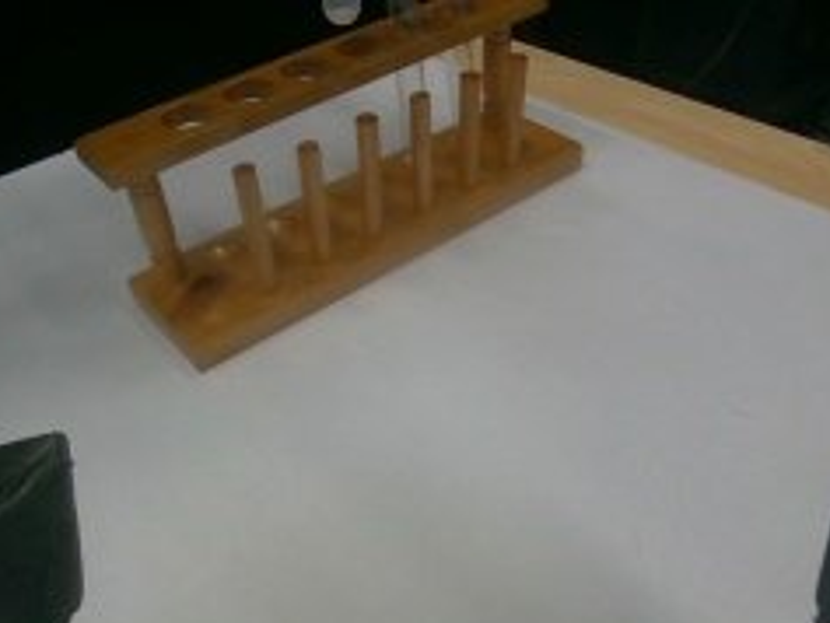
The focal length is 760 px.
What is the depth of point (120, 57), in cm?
60.9
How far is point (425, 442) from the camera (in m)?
0.29
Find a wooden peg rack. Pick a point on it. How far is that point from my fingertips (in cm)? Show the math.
Where the fingertips would meet: pixel (430, 463), depth ≈ 11.2 cm
Wooden peg rack: pixel (225, 288), depth ≈ 34.6 cm
Ahead = object depth - fingertip depth = 34.6 - 11.2 = 23.4 cm
Right of the fingertips ≈ -7.4 cm
Down from the fingertips ≈ -6.5 cm
Distance = sqrt(ahead^2 + right^2 + down^2) = sqrt(23.4^2 + (-7.4)^2 + (-6.5)^2) = 25.4 cm
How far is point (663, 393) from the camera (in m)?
0.30
